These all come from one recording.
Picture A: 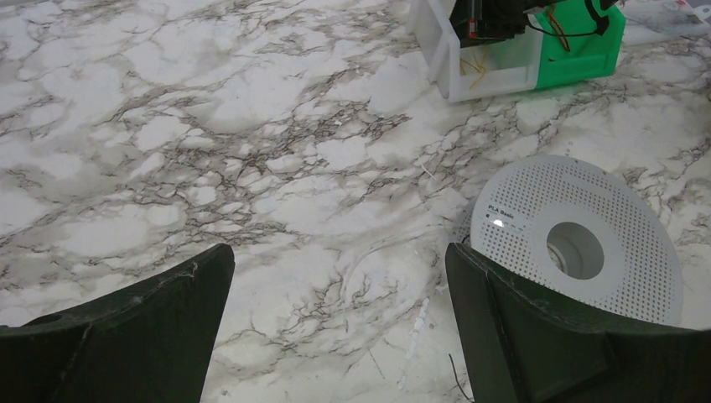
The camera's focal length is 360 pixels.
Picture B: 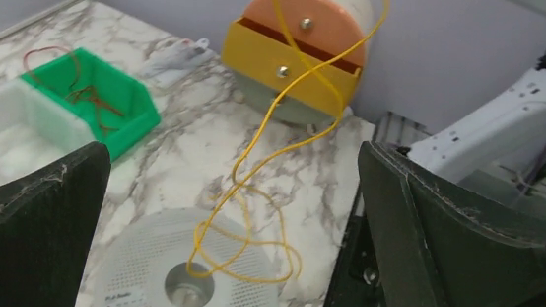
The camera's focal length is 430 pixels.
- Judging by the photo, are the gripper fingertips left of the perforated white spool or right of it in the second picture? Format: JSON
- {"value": "right"}
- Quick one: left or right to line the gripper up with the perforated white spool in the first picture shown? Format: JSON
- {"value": "right"}
